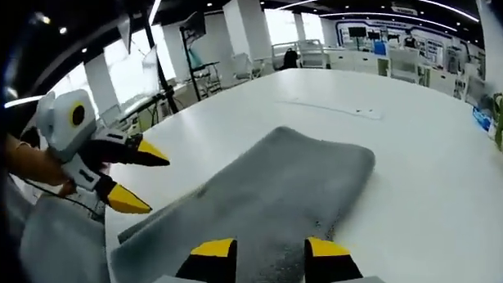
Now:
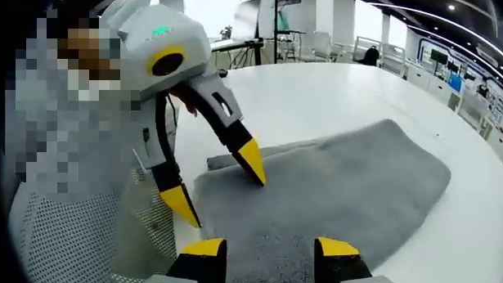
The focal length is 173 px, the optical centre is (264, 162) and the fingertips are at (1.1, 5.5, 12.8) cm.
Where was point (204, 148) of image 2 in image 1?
[113, 230]
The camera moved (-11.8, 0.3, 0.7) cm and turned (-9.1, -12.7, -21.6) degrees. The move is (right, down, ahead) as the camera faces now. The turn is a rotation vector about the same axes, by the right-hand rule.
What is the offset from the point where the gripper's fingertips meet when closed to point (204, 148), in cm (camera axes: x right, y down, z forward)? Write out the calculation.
Match in image 1: (113, 230)
Lens distortion: too large to triangulate
Estimated depth: about 27.0 cm
Right of the camera: about -9.9 cm
Down from the camera: about -2.3 cm
From the fingertips = (right, down, depth) - fingertips = (-9.9, -2.3, 27.0) - (1.1, 5.5, 12.8) = (-11.0, -7.8, 14.2) cm
Between the fingers? no
